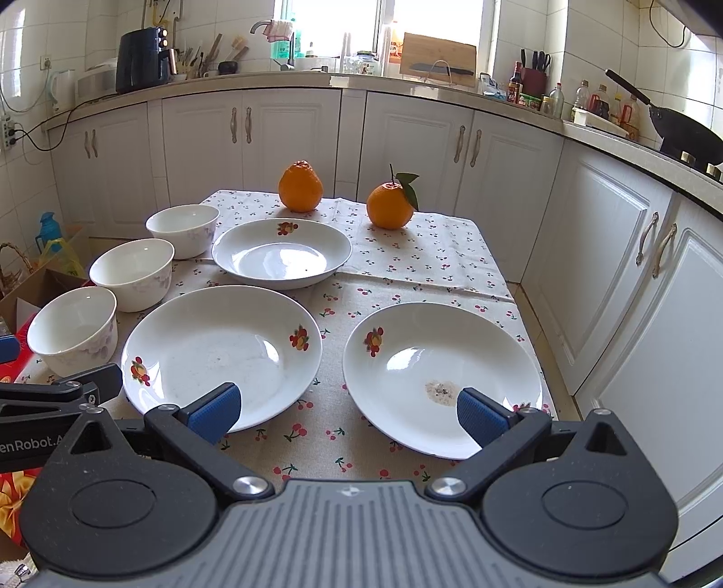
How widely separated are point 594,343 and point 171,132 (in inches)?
66.69

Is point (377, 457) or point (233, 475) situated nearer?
point (233, 475)

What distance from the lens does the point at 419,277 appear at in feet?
1.507

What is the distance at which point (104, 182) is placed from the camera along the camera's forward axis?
1.245 meters

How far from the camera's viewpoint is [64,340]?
263 millimetres

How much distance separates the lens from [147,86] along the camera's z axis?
3.323 feet

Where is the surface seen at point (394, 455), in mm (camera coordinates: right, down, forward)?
(34, 111, 241)

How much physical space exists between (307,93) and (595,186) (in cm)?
101.7

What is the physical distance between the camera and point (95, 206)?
1.330 m

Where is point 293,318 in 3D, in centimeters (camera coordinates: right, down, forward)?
(-5.6, 0.8, 32.4)

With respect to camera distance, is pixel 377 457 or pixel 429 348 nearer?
pixel 377 457

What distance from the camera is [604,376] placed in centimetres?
72.3

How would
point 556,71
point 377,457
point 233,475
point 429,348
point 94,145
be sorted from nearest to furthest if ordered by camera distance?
point 233,475 → point 377,457 → point 429,348 → point 556,71 → point 94,145

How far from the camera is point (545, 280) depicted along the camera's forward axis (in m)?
1.147

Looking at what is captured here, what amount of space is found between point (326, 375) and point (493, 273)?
33.9 cm

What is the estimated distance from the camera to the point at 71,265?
1.013m

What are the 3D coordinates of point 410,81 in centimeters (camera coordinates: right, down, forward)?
(19.7, -75.8, 91.9)

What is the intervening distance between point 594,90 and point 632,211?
2.770 ft

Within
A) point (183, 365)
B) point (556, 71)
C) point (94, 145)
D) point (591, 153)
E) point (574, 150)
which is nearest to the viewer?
point (183, 365)

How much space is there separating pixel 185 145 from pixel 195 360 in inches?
48.90

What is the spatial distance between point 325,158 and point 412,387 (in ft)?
3.550

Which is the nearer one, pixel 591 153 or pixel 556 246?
pixel 591 153

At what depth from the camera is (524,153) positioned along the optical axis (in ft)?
3.386
